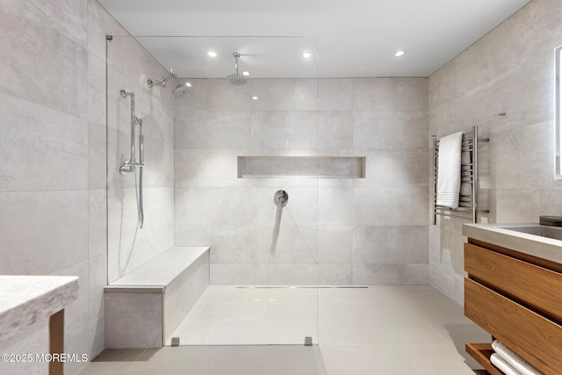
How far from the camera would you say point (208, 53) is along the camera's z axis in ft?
7.20

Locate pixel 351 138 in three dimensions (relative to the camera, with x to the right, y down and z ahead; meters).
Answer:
(0.77, -0.53, 3.31)

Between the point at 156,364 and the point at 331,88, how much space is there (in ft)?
9.48

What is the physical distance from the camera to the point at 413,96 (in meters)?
3.42

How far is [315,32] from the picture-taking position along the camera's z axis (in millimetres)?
2430

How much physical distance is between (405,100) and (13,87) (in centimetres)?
334

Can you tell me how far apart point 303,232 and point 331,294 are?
1.08 metres

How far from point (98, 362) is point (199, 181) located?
132cm

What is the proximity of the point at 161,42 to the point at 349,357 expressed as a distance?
8.45 feet

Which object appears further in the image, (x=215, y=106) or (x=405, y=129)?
(x=405, y=129)

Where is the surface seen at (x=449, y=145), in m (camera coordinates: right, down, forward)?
(1.54, -0.38, 2.79)

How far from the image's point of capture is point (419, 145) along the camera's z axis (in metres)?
3.43

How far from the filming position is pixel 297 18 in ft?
7.34

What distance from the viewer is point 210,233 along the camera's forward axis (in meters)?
2.29

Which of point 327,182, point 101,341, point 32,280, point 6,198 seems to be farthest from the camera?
point 327,182

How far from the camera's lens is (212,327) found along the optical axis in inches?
90.5

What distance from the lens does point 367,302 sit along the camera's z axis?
115 inches

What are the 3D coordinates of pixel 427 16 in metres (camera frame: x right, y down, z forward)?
(1.05, -1.23, 2.20)

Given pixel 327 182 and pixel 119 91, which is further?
pixel 327 182

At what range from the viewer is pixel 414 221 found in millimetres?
3439

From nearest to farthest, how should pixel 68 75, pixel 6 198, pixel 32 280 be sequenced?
pixel 32 280
pixel 6 198
pixel 68 75

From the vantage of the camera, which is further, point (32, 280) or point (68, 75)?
point (68, 75)

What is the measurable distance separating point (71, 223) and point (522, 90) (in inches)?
119
